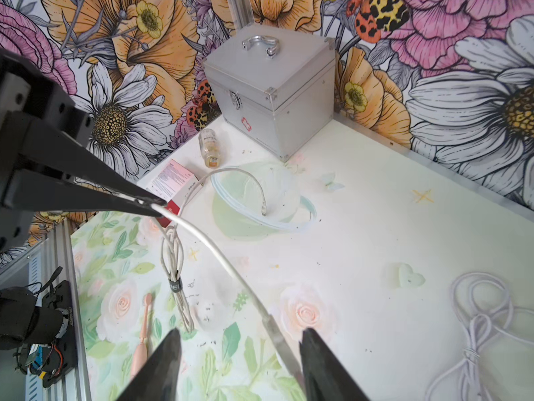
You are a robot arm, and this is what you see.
Input: The pink electric toothbrush @ [139, 357] sits on which side of the fingers, left or right?
Output: left
Input: In camera terms, does the TCP go up or down to point at the box @ [270, 70]?
Output: up
Input: How far must the end effector move forward until its tips are level with the pink electric toothbrush @ [139, 357]?
Output: about 6.8 inches
Input: Which way is the box @ [270, 70] from the fingertips, left or right, and how far?
Output: 2.0 inches right
Input: From the fingertips, how far forward (along the gripper axis) is the box @ [270, 70]?
Output: about 16.3 inches
